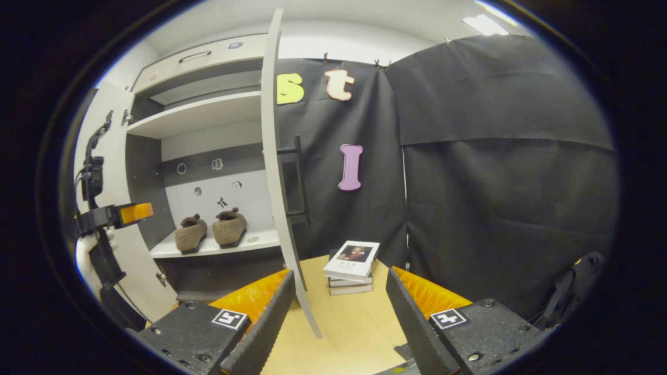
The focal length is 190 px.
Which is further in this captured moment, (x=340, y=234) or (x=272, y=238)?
(x=340, y=234)

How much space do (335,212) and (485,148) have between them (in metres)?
0.931

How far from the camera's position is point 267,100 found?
7.92 inches

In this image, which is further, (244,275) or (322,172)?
(322,172)

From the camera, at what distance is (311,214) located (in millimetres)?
1057

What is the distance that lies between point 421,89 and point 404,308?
127.0 centimetres

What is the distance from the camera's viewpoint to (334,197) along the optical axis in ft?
3.599

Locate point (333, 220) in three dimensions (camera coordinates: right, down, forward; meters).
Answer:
(-0.002, 0.224, 1.100)

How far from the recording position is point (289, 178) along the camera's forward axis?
1.007 m

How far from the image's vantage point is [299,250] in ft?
3.411

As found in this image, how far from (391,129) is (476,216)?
2.751ft

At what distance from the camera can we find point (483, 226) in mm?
705

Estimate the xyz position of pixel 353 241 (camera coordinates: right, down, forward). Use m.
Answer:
(0.098, 0.299, 0.859)

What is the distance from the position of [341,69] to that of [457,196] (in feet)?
3.945

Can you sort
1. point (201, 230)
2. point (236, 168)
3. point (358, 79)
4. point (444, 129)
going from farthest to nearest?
1. point (358, 79)
2. point (444, 129)
3. point (236, 168)
4. point (201, 230)

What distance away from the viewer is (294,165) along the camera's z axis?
1.010m

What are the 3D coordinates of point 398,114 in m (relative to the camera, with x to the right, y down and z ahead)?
(0.463, -0.607, 1.185)

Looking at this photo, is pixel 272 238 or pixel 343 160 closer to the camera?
pixel 272 238

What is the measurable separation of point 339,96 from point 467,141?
2.691 feet

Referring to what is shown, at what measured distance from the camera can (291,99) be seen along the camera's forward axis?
38.36 inches

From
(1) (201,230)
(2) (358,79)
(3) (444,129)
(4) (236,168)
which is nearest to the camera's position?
(1) (201,230)

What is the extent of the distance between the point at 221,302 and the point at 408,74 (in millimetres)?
1461

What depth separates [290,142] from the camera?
0.993m
